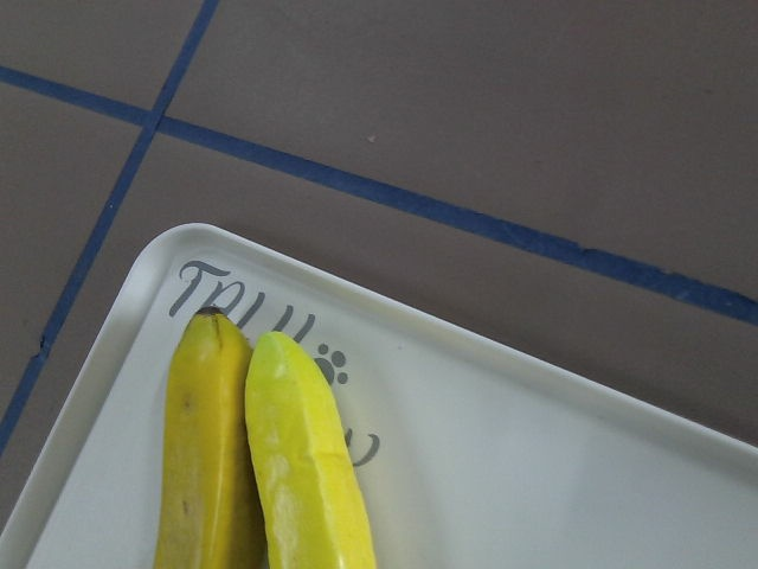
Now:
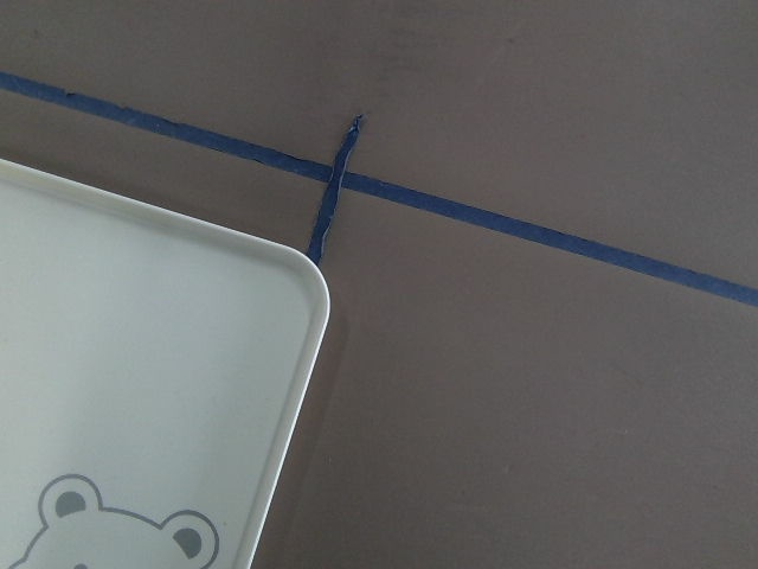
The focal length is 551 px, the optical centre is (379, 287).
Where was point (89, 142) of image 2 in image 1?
[619, 324]
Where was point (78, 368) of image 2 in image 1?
out of view
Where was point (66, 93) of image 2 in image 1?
[584, 249]
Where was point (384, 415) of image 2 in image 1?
out of view
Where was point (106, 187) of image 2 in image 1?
[646, 397]
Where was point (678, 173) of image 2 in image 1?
out of view
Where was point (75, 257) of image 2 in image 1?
[598, 505]
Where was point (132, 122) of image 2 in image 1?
[689, 298]
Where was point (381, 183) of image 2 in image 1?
out of view
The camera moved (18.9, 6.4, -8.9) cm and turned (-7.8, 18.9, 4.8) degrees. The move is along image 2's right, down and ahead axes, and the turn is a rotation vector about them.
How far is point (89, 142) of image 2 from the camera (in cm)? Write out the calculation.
In image 1: (619, 324)
Lens distortion: small
With the camera's turn undone = (619, 324) rotated by (7.8, -18.9, -4.8) degrees = (423, 237)
Disparity in x = 423 - 89 = 334 px
Pixels from centre = 423 - 379 = 44 px
Depth = (focal length * move right - pixels from centre * move ahead) / disparity = (551 * 18.9 - 44 * (-8.9)) / 334 = (10413.9 - (-391.6)) / 334 = 10805.5 / 334 = 32.4 cm
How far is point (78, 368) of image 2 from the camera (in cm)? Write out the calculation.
In image 1: out of view, so can't triangulate
Depth by eye ~ 31.1 cm
